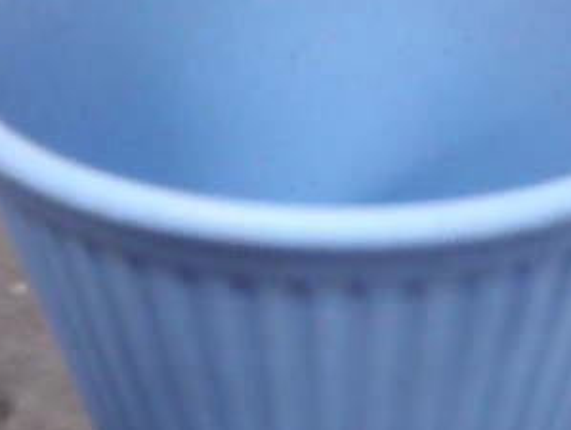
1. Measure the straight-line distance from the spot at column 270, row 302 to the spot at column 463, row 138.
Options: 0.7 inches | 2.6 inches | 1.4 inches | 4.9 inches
2.6 inches
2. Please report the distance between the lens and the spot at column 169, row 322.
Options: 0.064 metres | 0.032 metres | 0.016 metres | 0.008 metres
0.064 metres
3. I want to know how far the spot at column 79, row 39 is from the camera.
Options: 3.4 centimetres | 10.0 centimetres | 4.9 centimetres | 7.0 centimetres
10.0 centimetres
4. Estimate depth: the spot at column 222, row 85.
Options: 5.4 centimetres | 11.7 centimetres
11.7 centimetres
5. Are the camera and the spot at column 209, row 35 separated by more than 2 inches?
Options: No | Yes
Yes
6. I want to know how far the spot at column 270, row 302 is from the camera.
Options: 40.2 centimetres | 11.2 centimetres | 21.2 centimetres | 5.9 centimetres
5.9 centimetres
